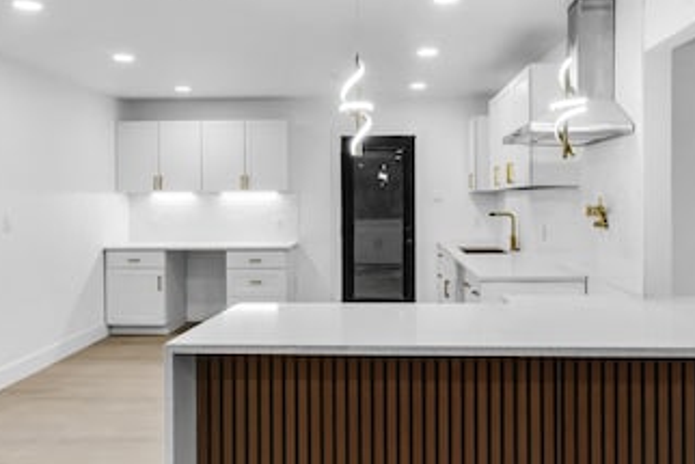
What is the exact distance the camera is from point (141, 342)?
637 centimetres

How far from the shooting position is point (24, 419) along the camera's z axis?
4194 mm

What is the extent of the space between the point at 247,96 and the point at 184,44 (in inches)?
89.8

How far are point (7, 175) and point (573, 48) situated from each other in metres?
3.95

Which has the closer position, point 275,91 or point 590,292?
point 590,292

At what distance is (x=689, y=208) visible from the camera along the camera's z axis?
470cm

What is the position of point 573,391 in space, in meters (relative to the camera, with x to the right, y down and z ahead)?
(0.75, 0.53, 2.26)

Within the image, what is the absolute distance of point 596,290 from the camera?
388cm

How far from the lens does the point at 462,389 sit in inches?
90.3

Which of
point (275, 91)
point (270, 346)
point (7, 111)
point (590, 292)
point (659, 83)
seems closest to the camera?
point (270, 346)

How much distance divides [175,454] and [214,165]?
491 cm

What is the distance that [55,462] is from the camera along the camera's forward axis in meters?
3.53

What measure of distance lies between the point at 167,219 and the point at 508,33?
433cm

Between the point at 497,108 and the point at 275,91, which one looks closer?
the point at 497,108

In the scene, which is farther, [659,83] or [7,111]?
[7,111]

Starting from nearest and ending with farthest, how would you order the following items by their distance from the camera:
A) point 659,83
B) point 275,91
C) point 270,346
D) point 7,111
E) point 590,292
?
point 270,346 < point 659,83 < point 590,292 < point 7,111 < point 275,91

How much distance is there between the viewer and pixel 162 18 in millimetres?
3898

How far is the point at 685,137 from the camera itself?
15.4 ft

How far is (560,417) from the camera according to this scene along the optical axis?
227 centimetres

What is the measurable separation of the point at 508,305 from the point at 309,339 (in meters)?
1.01

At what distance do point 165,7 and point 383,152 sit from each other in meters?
3.69

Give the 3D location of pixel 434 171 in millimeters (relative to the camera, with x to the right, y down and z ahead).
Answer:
(920, -643, 7054)

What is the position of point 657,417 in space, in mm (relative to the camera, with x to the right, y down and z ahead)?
(1023, 609, 2235)
